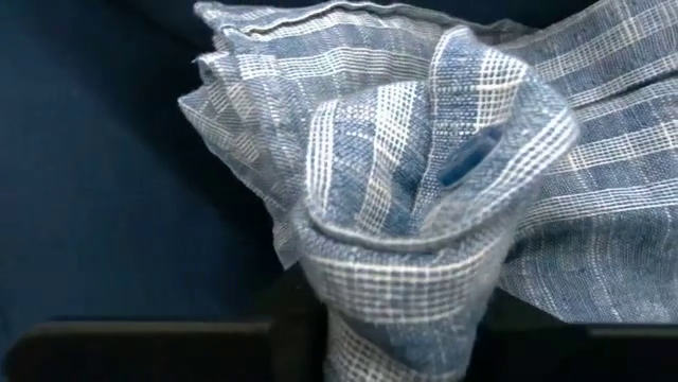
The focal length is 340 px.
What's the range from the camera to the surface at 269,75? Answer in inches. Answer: Around 4.2 inches.
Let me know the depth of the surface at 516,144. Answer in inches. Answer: Around 2.5 inches.
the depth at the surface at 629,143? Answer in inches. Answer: Around 4.5 inches.
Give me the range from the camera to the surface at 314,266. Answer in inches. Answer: Around 2.3 inches.
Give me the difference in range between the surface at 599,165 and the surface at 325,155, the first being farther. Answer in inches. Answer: Around 1.9 inches.
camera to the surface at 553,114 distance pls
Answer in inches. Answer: Around 2.5 inches.
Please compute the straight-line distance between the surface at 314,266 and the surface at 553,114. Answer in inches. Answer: Around 2.1 inches.
